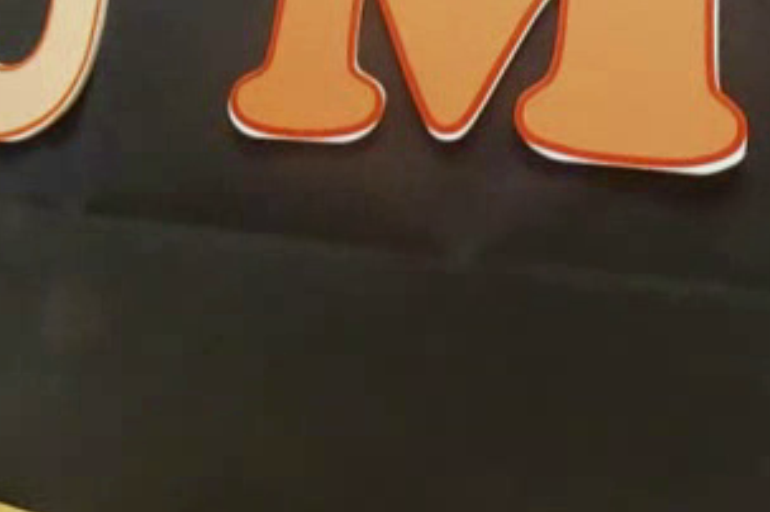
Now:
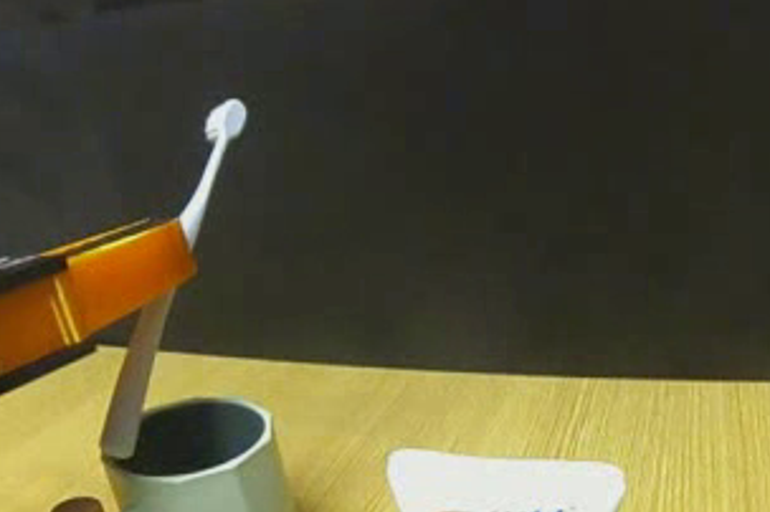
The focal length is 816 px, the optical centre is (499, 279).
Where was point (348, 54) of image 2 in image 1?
[310, 305]
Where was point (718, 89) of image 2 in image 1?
[619, 382]
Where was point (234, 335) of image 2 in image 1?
out of view
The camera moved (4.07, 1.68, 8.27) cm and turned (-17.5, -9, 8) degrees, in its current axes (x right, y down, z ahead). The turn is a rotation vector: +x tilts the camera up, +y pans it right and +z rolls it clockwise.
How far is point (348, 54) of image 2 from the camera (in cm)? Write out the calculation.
In image 1: (310, 305)
Lens distortion: too large to triangulate
Depth ≈ 47.4 cm
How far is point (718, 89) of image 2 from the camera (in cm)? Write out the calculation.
In image 1: (619, 382)
Lens distortion: too large to triangulate
Depth ≈ 41.9 cm
